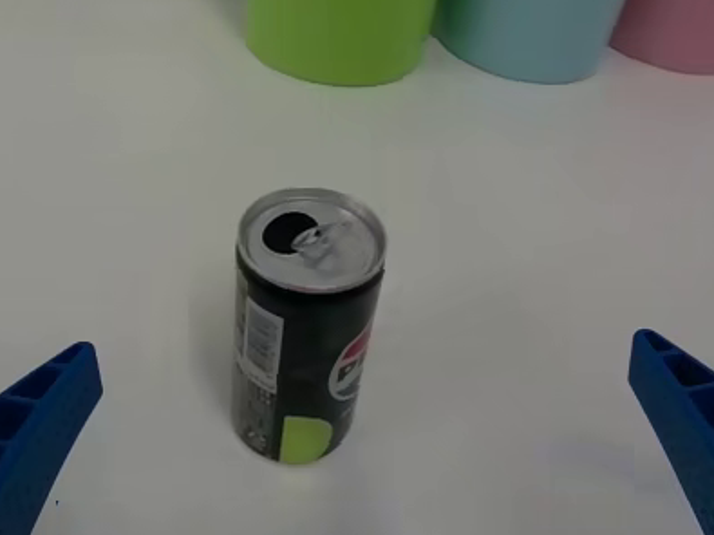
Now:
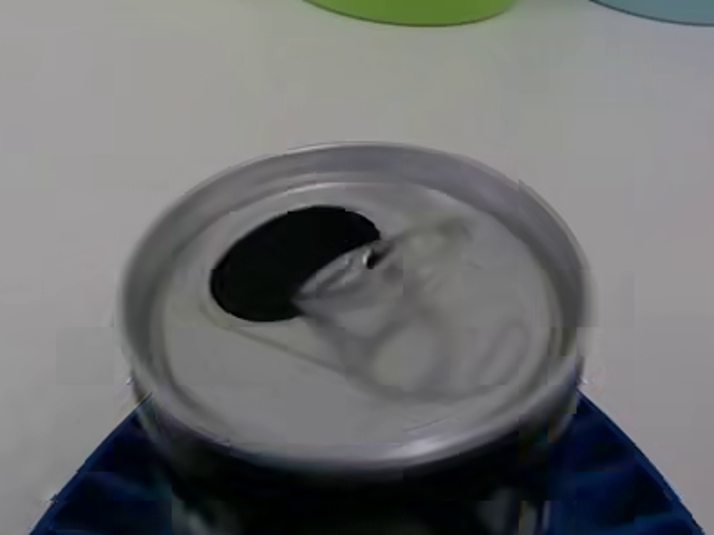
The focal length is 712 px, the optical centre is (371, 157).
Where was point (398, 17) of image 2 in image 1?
[334, 79]
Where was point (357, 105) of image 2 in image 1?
[306, 142]
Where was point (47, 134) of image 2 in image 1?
[114, 161]
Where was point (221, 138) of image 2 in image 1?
[222, 163]
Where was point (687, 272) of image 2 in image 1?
[495, 240]
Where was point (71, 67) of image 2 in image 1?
[119, 117]
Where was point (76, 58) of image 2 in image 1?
[121, 110]
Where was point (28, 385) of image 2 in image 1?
[134, 295]
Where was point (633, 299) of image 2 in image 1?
[461, 254]
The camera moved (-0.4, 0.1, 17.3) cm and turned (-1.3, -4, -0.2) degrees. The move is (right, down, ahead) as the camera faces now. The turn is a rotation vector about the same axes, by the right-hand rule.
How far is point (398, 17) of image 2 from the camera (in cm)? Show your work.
Same point in image 1: (334, 79)
Lens distortion: small
Corrected for the turn = (334, 79) rotated by (1.3, 4, 0.2) degrees = (384, 63)
Parallax in y = 63 − 17 = 46 px
Pixels from centre = 63 − 157 = -94 px
Depth = (focal length × move down − pixels from centre × move ahead) ÷ parallax = (712 × 0.1 − (-94) × 17.3) ÷ 46 = (71.2 − (-1626.2)) ÷ 46 = 1697.4 ÷ 46 = 36.9 cm
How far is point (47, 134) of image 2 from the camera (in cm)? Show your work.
Same point in image 1: (114, 161)
Lens distortion: small
Corrected for the turn = (114, 161) rotated by (1.3, 4, 0.2) degrees = (169, 144)
Parallax in x = 169 − 47 = 122 px
Pixels from centre = 169 − 371 = -202 px
Depth = (focal length × move right − pixels from centre × move ahead) ÷ parallax = (712 × (-0.4) − (-202) × 17.3) ÷ 122 = (-284.8 − (-3494.6)) ÷ 122 = 3209.8 ÷ 122 = 26.3 cm
